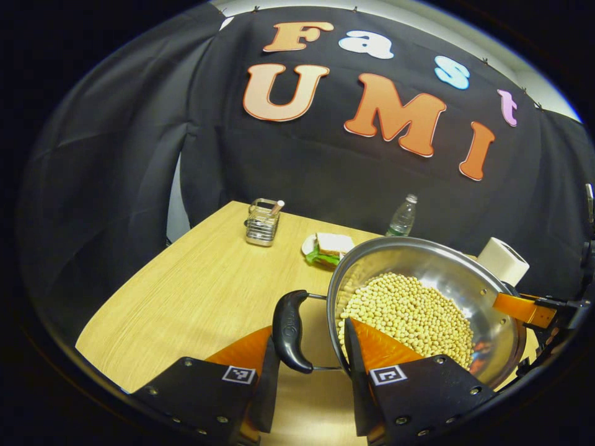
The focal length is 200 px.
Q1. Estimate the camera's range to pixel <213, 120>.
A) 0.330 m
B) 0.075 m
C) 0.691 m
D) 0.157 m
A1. C)

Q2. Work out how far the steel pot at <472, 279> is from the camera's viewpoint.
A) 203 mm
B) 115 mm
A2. A)

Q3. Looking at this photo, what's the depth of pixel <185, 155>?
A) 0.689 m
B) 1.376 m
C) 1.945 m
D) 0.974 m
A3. A)

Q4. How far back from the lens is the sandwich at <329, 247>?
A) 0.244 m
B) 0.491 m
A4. B)

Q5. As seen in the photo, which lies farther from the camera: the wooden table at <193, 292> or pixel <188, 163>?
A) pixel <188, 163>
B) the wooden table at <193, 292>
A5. A)

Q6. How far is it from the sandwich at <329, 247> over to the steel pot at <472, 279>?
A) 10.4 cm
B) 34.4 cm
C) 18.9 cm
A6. B)

